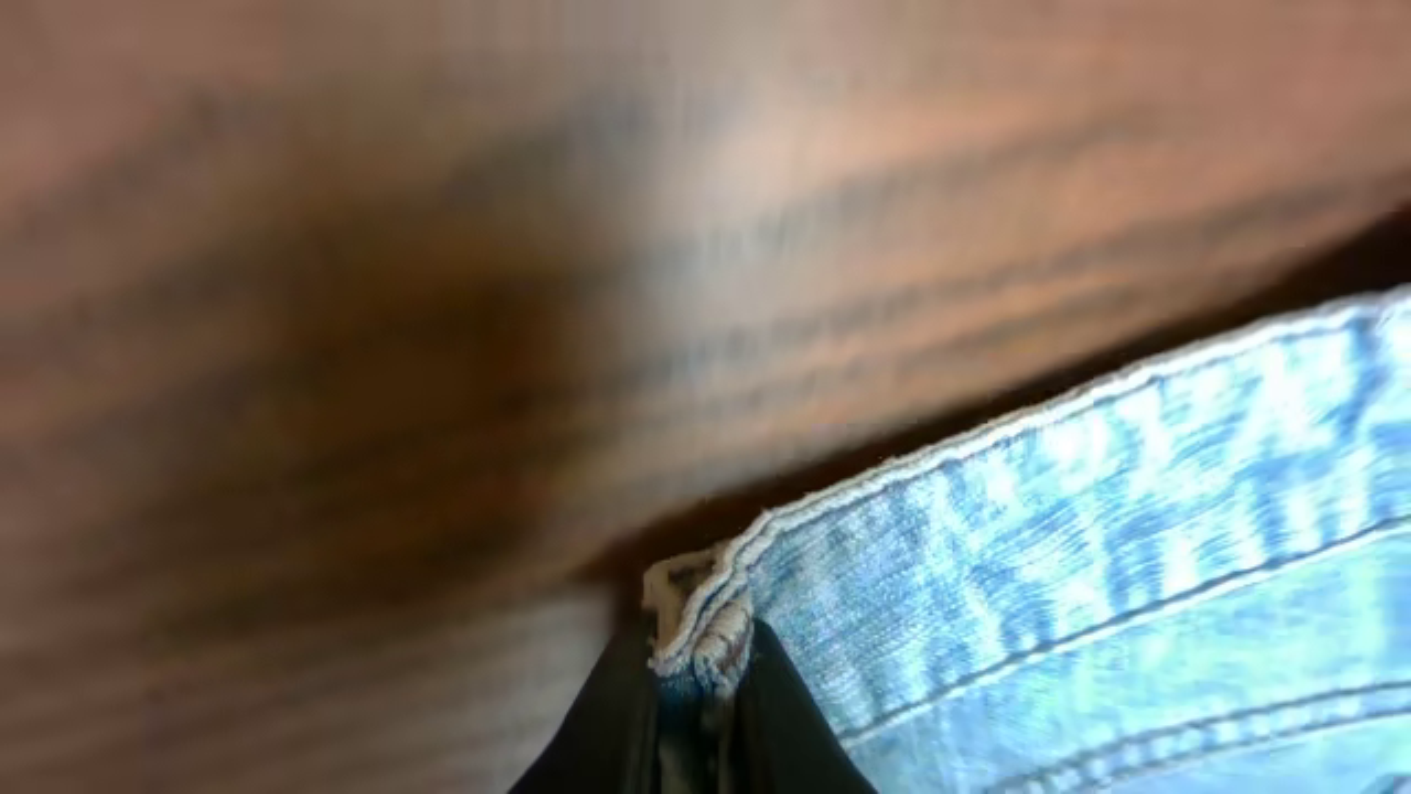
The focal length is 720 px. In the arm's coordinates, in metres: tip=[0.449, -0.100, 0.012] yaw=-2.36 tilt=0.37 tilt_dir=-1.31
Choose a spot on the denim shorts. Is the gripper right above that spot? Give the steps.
Denim shorts: at (1085, 605)
Spot straight below the gripper: (701, 652)
Offset right in the image ≈ 0.073 m
Offset up in the image ≈ -0.006 m, ignoring height (the point only appears above the landing spot because of the viewpoint)
Image right, in the arm's axes = (cos(yaw), sin(yaw)) = (cos(-2.36), sin(-2.36)) = (-0.710, -0.704)
Image up, in the arm's axes = (-sin(yaw), cos(yaw)) = (0.704, -0.710)
Move = offset right * image right + offset up * image up = 0.073 * (-0.710, -0.704) + (-0.006) * (0.704, -0.710) = (-0.056, -0.047) m
New position = tip + move = (0.449, -0.100) + (-0.056, -0.047) = (0.393, -0.147) m
Distance to move = sqrt((-0.056)^2 + (-0.047)^2) = 0.073 m
Lined up (within 0.02 m)? 0.073 >= 0.02, so no
